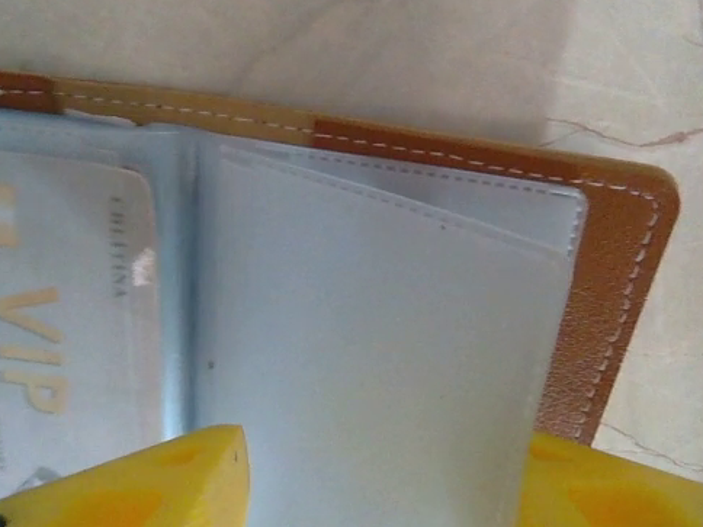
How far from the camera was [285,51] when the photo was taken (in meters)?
0.093

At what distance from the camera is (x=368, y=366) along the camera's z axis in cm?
9.4

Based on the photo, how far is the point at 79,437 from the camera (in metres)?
0.111

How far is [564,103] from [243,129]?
0.055 m

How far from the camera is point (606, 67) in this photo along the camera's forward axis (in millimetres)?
94

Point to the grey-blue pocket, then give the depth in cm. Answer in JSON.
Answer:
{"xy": [374, 353], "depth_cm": 9.3}

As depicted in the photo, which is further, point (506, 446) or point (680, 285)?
point (680, 285)

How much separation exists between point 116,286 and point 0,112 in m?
0.033

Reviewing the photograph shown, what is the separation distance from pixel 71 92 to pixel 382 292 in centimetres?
6.1

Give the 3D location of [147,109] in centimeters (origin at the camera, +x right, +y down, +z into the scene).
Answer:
(-3.4, -2.6, 9.3)

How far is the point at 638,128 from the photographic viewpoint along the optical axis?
98 millimetres

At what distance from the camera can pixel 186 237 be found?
3.82 inches

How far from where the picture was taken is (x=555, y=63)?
0.308ft

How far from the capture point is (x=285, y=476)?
10.6 cm

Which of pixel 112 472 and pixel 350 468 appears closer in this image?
pixel 112 472

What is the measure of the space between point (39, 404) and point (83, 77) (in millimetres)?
61

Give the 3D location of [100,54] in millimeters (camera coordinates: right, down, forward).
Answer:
(-42, -35, 93)

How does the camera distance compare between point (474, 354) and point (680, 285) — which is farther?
point (680, 285)
